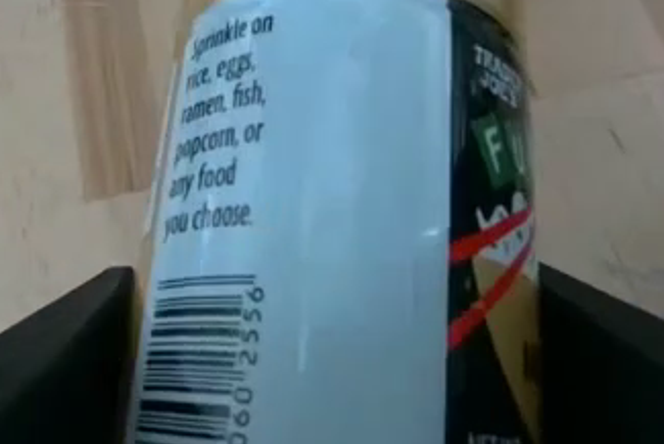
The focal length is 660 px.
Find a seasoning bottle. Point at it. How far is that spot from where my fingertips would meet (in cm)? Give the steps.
Where the fingertips would meet: at (316, 292), depth ~ 11.0 cm
Seasoning bottle: at (340, 209), depth ~ 7.8 cm
Forward = object depth - fingertip depth = 7.8 - 11.0 = -3.2 cm
Right of the fingertips ~ 0.0 cm
Down from the fingertips ~ -1.5 cm
Total distance = sqrt(forward**2 + right**2 + down**2) = sqrt((-3.2)**2 + 0.0**2 + (-1.5)**2) = 3.5 cm
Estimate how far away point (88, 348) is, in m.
0.083
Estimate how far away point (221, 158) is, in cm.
8.5
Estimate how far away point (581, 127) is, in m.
0.146
